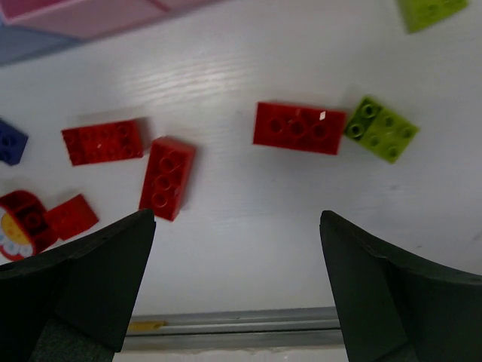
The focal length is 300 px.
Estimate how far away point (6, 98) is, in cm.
25.2
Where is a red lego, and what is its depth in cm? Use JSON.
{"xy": [294, 127], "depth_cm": 21.8}
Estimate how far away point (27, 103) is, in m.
0.252
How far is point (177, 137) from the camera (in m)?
0.248
